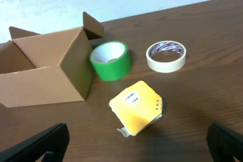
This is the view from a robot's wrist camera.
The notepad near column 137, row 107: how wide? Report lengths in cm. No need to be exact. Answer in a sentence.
Width-wise, the notepad near column 137, row 107 comes in at 8cm.
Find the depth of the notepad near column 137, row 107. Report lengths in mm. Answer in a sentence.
The notepad near column 137, row 107 is at a depth of 249mm.
